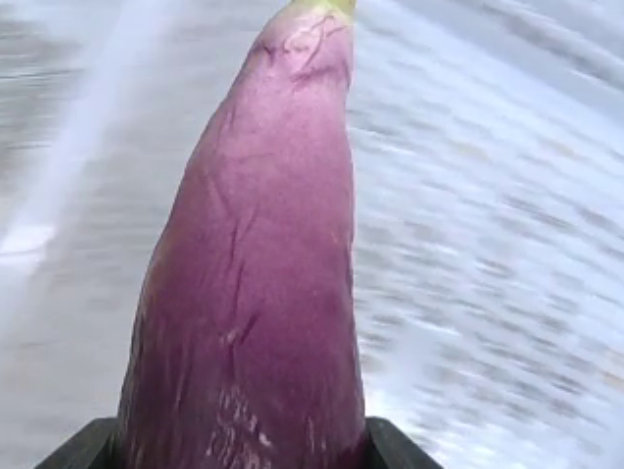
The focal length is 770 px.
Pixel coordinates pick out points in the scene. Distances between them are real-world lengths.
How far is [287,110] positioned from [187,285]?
1.60 inches

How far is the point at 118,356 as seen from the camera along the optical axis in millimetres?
283

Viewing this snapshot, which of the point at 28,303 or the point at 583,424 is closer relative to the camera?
the point at 28,303

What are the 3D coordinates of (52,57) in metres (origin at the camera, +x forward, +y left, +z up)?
(0.301, 0.101, 0.068)

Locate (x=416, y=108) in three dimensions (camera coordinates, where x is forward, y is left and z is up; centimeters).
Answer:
(32.5, -4.2, 4.9)

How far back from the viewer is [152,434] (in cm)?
11.4

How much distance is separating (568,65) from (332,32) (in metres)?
0.205

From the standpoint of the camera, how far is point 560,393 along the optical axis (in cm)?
31.3

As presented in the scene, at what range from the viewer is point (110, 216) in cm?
29.3

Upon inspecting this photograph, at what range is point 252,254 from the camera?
12.7 cm

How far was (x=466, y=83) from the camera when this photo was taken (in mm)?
330

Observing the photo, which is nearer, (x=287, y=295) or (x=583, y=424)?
(x=287, y=295)

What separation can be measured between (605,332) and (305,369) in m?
0.236

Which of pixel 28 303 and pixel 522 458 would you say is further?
pixel 522 458

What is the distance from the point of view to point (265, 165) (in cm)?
13.8

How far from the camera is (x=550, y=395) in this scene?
31.2 centimetres

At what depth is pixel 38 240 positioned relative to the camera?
286 mm

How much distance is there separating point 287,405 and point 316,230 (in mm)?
33

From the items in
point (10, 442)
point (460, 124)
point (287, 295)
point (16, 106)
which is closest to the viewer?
point (287, 295)

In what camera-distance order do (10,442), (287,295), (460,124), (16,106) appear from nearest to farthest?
(287,295) → (10,442) → (16,106) → (460,124)

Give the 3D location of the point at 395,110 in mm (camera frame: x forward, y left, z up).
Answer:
(323, -33, 49)

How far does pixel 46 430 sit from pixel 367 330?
129mm

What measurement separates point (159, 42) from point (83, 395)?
0.462 ft
